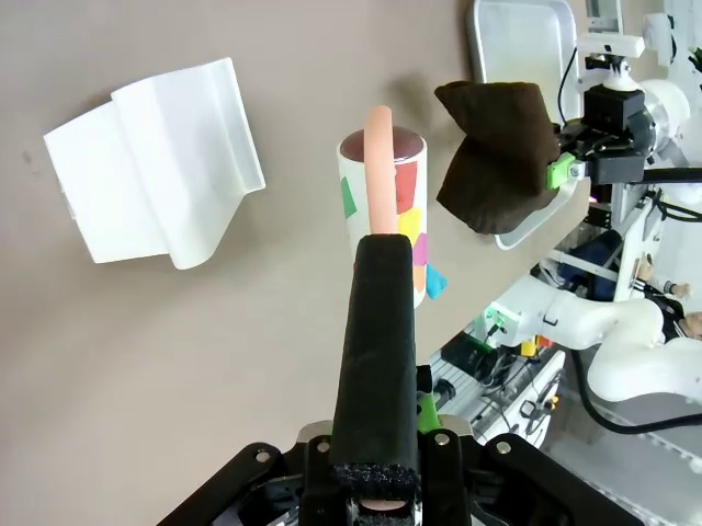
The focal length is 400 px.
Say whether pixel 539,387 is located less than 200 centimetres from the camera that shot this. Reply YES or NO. YES.
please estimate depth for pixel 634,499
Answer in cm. 213.2 centimetres.
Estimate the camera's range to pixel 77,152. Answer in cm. 20.3 centimetres.
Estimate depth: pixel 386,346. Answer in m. 0.104 metres.
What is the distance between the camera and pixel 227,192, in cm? 26.4 centimetres.
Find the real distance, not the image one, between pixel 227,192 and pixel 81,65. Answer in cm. 14.5 centimetres.
